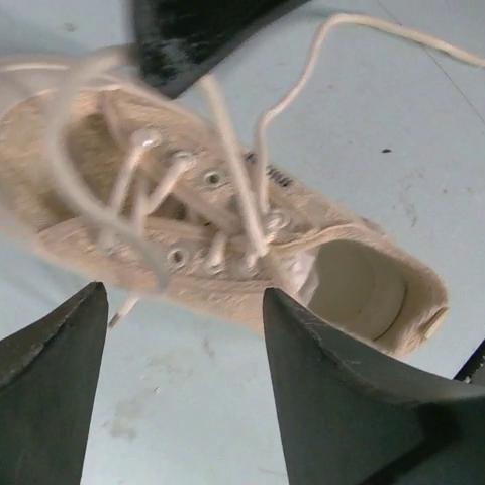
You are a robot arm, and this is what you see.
which way does the thin dark scratch at pixel x=432, y=58 move in the image to get to the shoe at pixel x=55, y=136, up or down?
1) up
2) down
2
From the camera's view, to reach the thin dark scratch at pixel x=432, y=58, which way must the shoe at pixel x=55, y=136 travel horizontally?
1) right
2) left
1
Will the fingertips go beyond the shoe at pixel x=55, y=136 if the gripper is pushed forward 1in?
1) No
2) Yes
1
